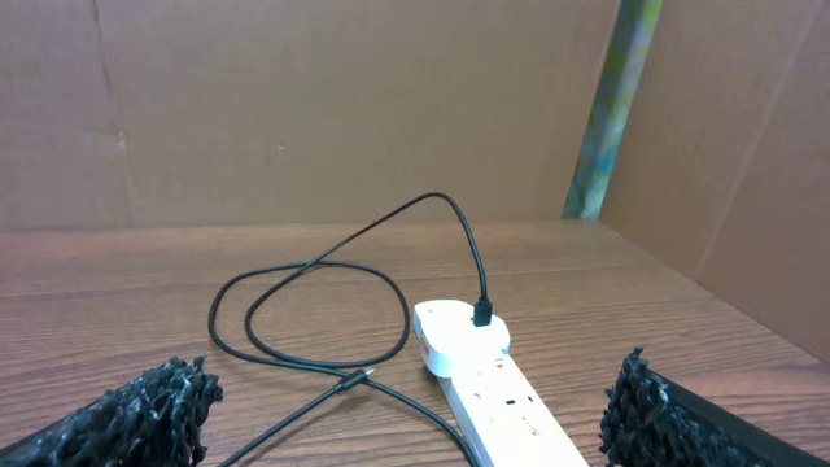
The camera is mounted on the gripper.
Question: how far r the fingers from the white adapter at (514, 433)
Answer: roughly 8.7 in

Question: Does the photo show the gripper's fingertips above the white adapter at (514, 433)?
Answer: yes

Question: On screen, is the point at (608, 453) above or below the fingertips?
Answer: below

